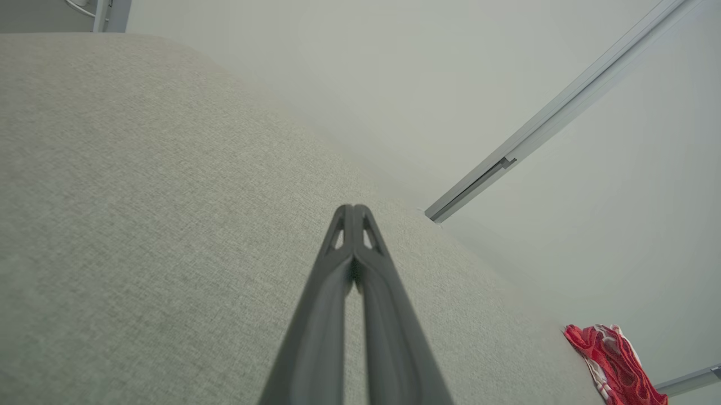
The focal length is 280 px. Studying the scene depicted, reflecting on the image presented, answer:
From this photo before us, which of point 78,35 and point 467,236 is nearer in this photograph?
point 78,35

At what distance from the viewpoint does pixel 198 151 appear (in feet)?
0.818

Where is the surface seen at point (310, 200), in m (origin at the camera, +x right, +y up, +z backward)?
(-0.053, -0.007, -0.294)

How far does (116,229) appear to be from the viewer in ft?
0.544

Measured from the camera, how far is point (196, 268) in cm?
18.0

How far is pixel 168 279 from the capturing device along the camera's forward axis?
0.543ft

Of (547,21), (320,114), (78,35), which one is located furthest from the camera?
(320,114)

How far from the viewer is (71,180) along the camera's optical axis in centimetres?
16.7

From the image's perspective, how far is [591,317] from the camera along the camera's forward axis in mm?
857

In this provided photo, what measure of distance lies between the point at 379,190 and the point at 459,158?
35.6 cm

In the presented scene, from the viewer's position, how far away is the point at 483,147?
0.673m

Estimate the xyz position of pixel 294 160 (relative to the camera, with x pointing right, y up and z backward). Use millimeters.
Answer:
(-80, 42, -335)

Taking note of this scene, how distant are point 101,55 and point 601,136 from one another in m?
0.886

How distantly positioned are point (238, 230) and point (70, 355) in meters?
0.115

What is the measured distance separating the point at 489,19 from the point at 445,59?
0.109 meters

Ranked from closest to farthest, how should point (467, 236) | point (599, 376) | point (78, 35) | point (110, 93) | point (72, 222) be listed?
point (72, 222) → point (110, 93) → point (78, 35) → point (599, 376) → point (467, 236)

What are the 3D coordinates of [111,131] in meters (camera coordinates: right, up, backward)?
(-0.195, 0.049, -0.209)

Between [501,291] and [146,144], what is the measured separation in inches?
19.65

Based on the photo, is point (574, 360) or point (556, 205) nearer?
point (574, 360)

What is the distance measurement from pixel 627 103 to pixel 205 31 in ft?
3.234

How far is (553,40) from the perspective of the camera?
1.793 feet

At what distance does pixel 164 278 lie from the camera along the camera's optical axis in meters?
0.164

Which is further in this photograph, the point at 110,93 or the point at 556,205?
the point at 556,205
